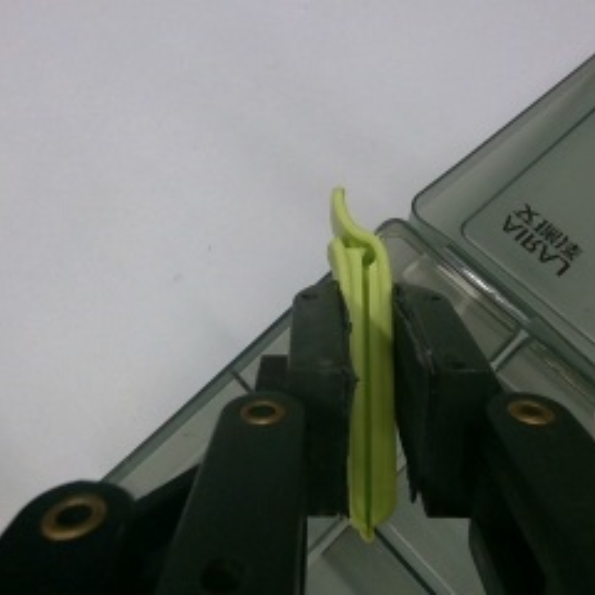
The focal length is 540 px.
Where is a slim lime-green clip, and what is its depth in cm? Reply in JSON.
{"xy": [360, 266], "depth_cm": 9.1}
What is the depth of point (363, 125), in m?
0.221
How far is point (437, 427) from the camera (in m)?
0.076
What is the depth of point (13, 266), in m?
0.209
